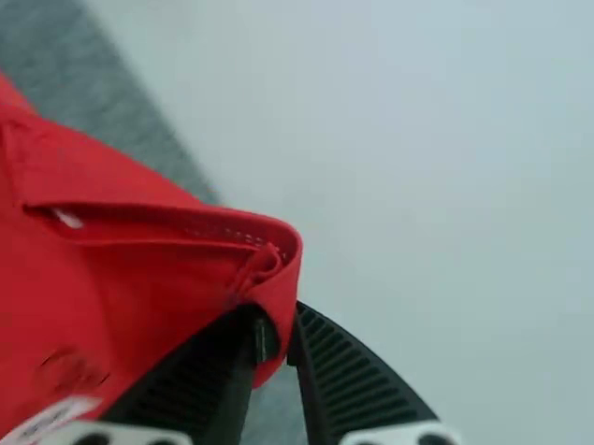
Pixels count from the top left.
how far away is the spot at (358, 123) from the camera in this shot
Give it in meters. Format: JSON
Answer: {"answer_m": 0.319}
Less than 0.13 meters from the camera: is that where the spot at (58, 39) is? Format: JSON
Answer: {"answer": false}
